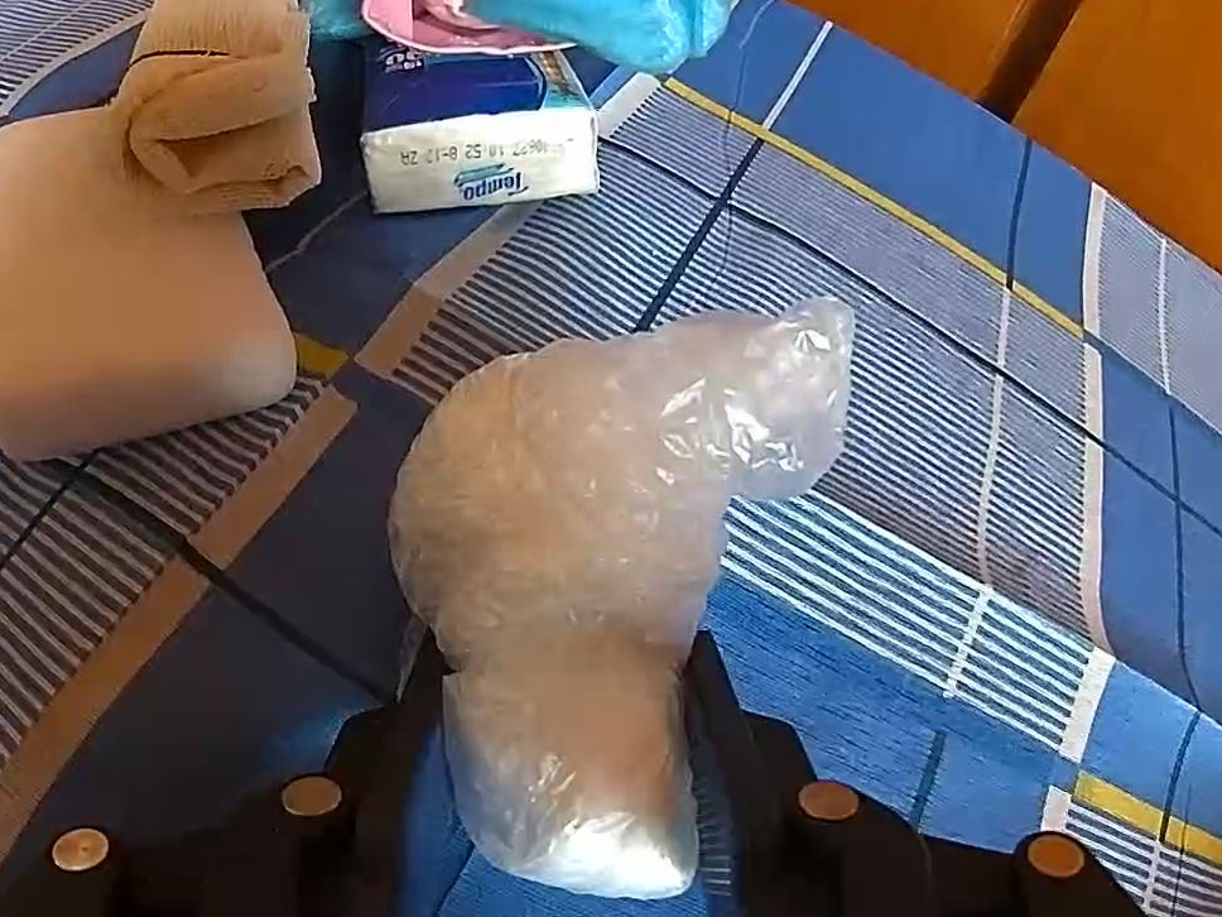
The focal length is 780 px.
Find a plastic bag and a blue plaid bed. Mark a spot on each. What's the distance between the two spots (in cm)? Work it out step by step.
Plastic bag: at (585, 497), depth ≈ 9.4 cm
Blue plaid bed: at (963, 370), depth ≈ 19.0 cm
Difference across the image ≈ 10.8 cm
Depth difference = 19.0 - 9.4 = 9.6 cm
Total distance = sqrt(difference across the image^2 + depth difference^2) = sqrt(10.8^2 + 9.6^2) = 14.4 cm
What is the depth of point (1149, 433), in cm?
19.9
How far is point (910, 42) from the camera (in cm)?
31.1
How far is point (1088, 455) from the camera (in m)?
0.186
